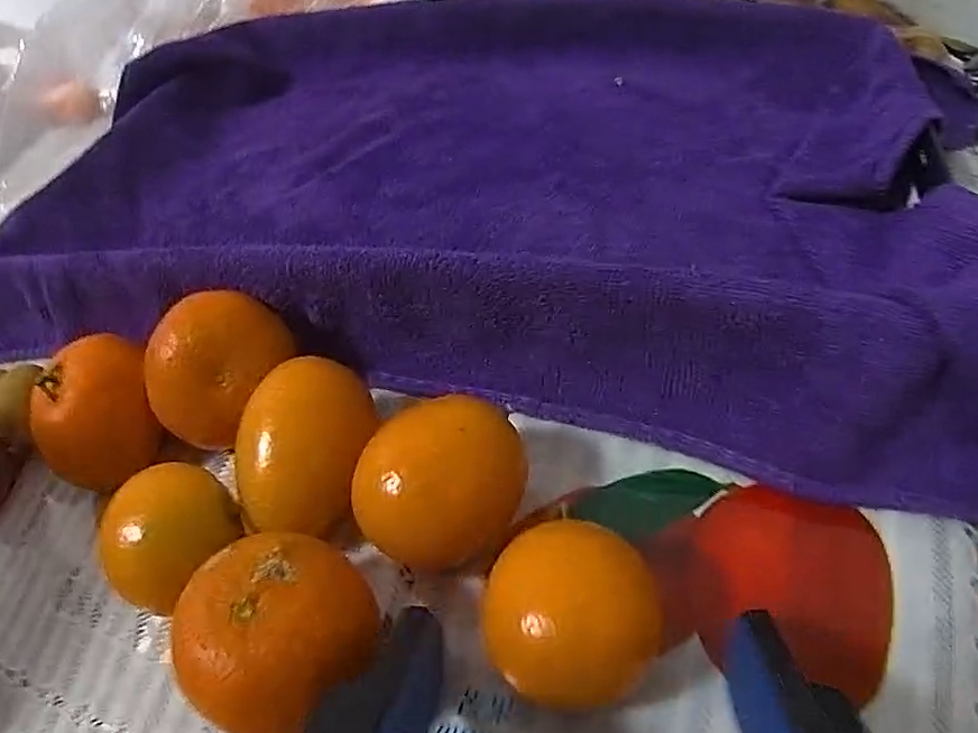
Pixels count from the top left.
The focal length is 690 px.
(1) If the left and right halves of the photo were swapped, would the part of the purple towel at x=656, y=220 end up in the right half?
A) no
B) yes
Solution: A
(2) Suppose the purple towel at x=656, y=220 gets flicked horizontally so it crosses the whole picture before leaving. Does it go left or right?
A) right
B) left
Solution: B
